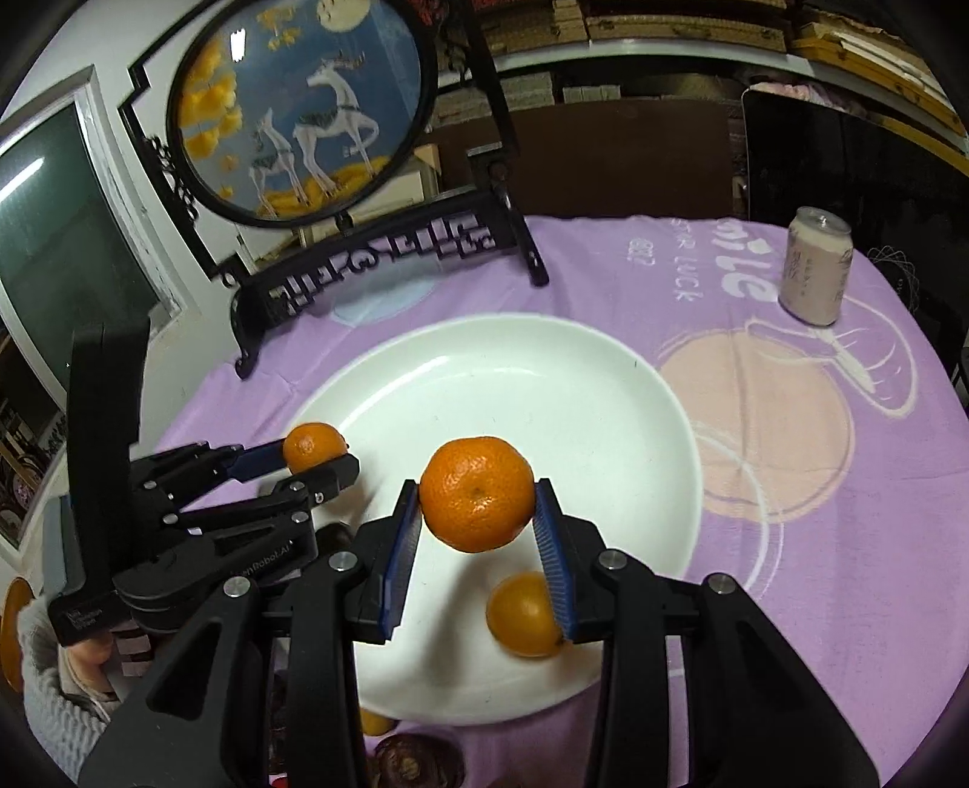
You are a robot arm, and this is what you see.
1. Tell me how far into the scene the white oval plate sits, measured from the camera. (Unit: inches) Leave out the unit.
8.5
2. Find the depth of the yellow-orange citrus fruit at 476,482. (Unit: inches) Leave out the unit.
4.2
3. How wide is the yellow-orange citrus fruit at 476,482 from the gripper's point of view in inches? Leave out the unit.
1.4
